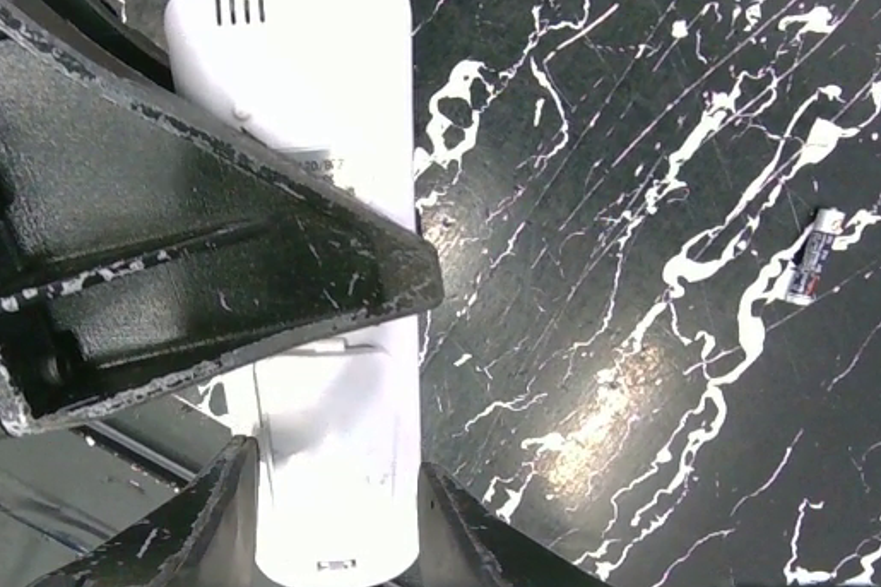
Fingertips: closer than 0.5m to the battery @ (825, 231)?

yes

